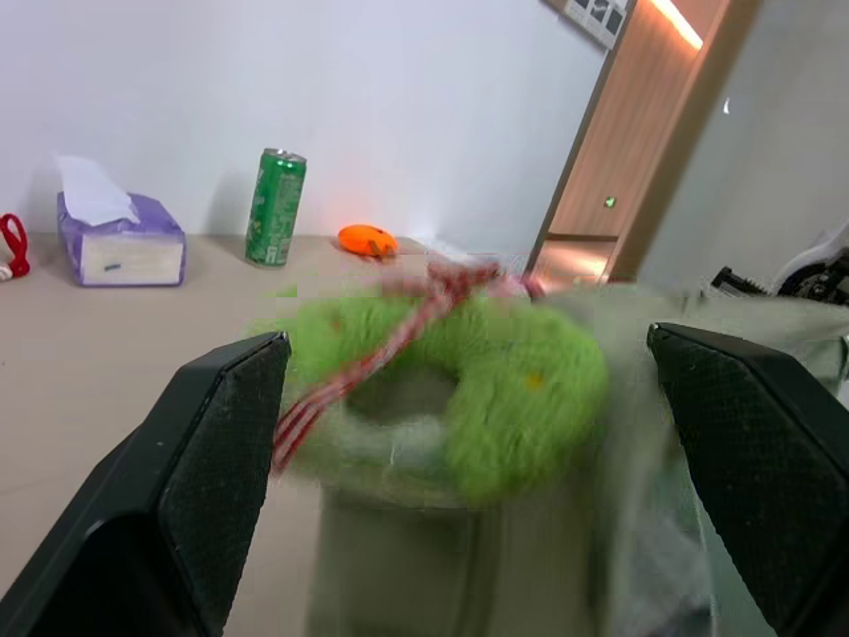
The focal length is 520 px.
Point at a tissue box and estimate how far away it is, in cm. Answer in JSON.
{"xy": [120, 252], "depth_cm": 48.5}
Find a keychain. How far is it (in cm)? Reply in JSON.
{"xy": [13, 231], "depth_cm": 51.0}
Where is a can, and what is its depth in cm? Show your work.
Location: (281, 175)
Opposite edges: (263, 266), (285, 151)
Span in pixels = √((285 − 263)² + (266 − 151)²) = 117 px
Actual span ≈ 14.1 cm
Distance from the camera = focal length × actual span / span in pixels = 520 × 14.1 / 117 = 62.7 cm
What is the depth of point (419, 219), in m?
0.98
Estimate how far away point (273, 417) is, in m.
0.09
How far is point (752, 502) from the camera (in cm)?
7.2
